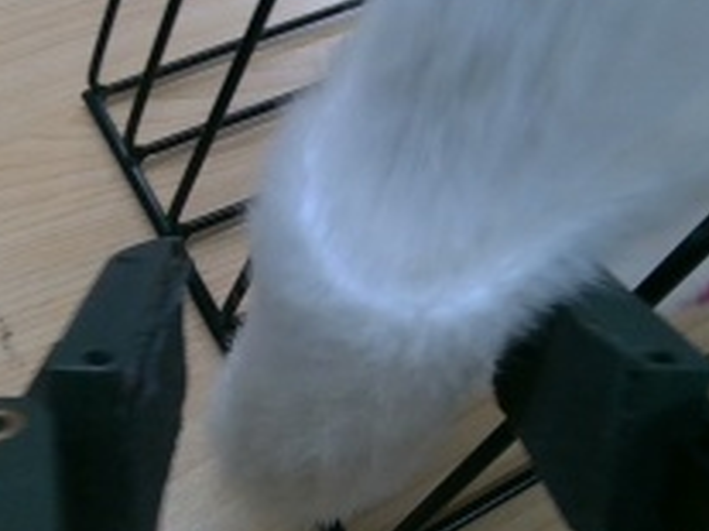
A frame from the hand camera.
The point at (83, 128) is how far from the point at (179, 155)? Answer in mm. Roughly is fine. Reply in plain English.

The direct distance between the point at (179, 155) and the point at (83, 128) works out to 32 mm.

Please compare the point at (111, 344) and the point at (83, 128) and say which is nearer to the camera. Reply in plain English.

Comparing the point at (111, 344) with the point at (83, 128), the nearer to the camera is the point at (111, 344).

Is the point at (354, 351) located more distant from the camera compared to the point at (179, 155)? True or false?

False

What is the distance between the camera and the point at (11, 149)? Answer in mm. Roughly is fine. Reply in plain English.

The z-distance from the camera to the point at (11, 149) is 207 mm.

